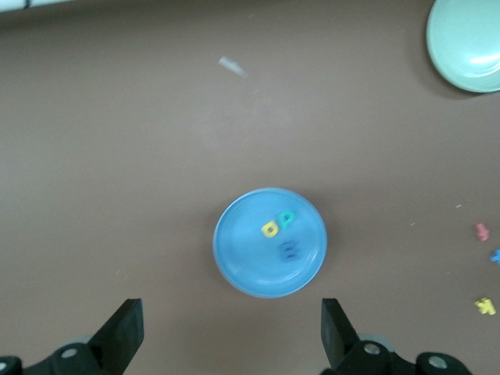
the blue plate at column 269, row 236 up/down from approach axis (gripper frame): Down by 5.4 centimeters.
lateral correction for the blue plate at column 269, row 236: Right.
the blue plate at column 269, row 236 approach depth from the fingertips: 38.2 centimeters.
